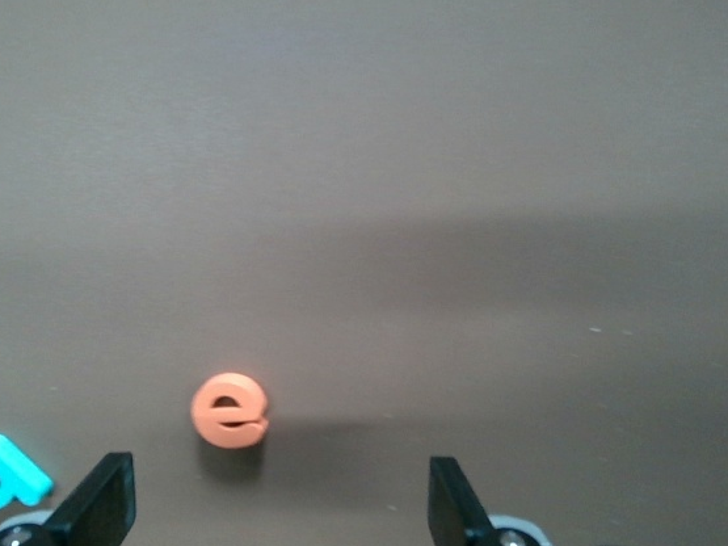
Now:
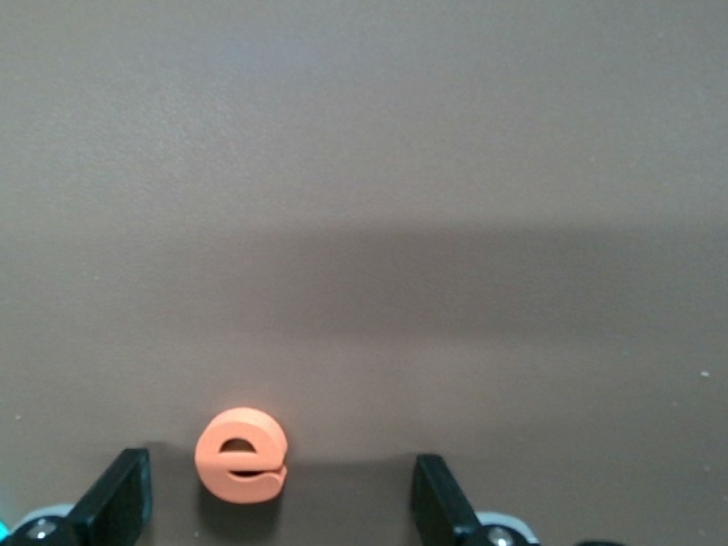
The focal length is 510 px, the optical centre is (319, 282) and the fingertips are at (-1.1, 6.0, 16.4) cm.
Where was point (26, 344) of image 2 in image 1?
[56, 330]
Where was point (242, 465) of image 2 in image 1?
[229, 418]
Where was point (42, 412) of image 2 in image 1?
[72, 383]
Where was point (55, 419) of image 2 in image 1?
[83, 388]
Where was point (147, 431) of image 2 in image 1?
[155, 393]
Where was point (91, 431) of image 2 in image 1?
[111, 396]
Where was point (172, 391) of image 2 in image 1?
[173, 361]
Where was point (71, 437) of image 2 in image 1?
[96, 402]
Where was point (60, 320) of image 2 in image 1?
[82, 310]
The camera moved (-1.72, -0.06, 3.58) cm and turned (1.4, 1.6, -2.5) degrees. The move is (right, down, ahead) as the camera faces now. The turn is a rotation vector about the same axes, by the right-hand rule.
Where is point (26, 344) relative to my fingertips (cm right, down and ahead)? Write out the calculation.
Match in image 1: (56, 330)
Lens distortion: small
With the camera's turn undone = (56, 330) rotated by (-1.4, -1.6, 2.5) degrees = (35, 331)
Disparity in y = 331 − 344 = -13 px
Pixels from centre = 331 − 282 = 49 px
Depth = (focal length × move down − pixels from centre × move ahead) / disparity = (510 × (-0.06) − 49 × 3.58) / (-13) = (-30.6 − 175.42) / (-13) = -206.02 / (-13) = 15.8 cm
Right of the camera = (x − centre x) × depth / focal length = (26 − 319) × 15.8 / 510 = -9.1 cm
Down from the camera = (y − centre y) × depth / focal length = (344 − 282) × 15.8 / 510 = 1.9 cm
From the fingertips = (right, down, depth) − fingertips = (-9.1, 1.9, 15.8) − (-1.1, 6.0, 16.4) = (-8.0, -4.1, -0.6) cm
Would closing now pinch that exact spot? no
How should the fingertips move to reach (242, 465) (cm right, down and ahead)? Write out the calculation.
Match in image 1: (229, 418)
Lens distortion: small
With the camera's turn undone = (229, 418) rotated by (-1.4, -1.6, 2.5) degrees = (207, 428)
Disparity in y = 428 − 465 = -37 px
Pixels from centre = 428 − 282 = 146 px
Depth = (focal length × move down − pixels from centre × move ahead) / disparity = (510 × (-0.06) − 146 × 3.58) / (-37) = (-30.6 − 522.68) / (-37) = -553.28 / (-37) = 15.0 cm
Right of the camera = (x − centre x) × depth / focal length = (242 − 319) × 15.0 / 510 = -2.3 cm
Down from the camera = (y − centre y) × depth / focal length = (465 − 282) × 15.0 / 510 = 5.4 cm
From the fingertips = (right, down, depth) − fingertips = (-2.3, 5.4, 15.0) − (-1.1, 6.0, 16.4) = (-1.2, -0.6, -1.4) cm
Would closing now pinch that exact spot? yes
